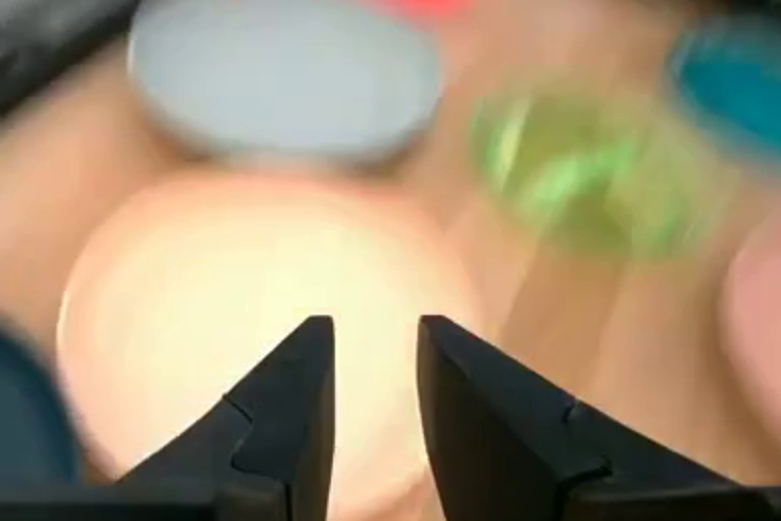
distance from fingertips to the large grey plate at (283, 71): 33.3 cm.
